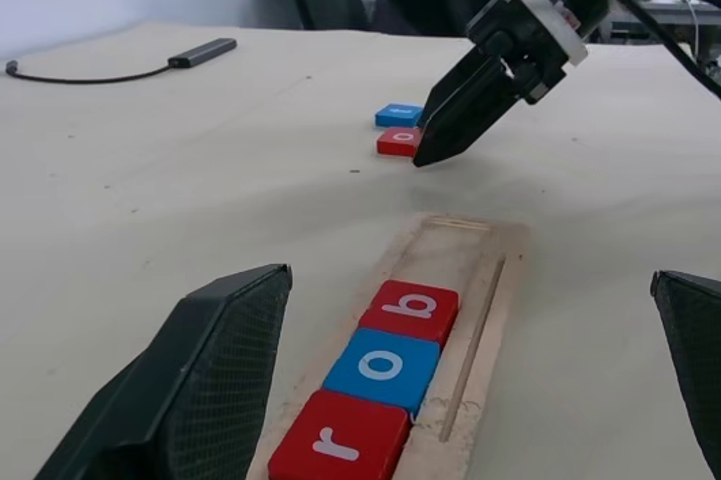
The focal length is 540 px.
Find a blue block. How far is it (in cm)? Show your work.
Position in the image: (388, 369)
Opposite edges: (341, 354), (429, 380)
Size in the image = √((429 − 341)² + (380 − 354)²) = 92 px
Actual size ≈ 3.3 cm
Depth = focal length × actual size / size in the image = 540 × 3.3 / 92 = 19.4 cm
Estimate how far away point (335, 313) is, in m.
0.23
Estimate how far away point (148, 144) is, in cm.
40.6
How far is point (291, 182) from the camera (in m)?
0.35
